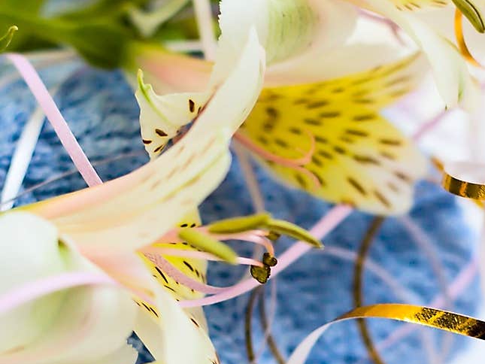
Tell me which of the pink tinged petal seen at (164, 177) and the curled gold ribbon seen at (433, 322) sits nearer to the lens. the pink tinged petal
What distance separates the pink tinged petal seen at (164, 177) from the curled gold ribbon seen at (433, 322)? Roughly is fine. 2 in
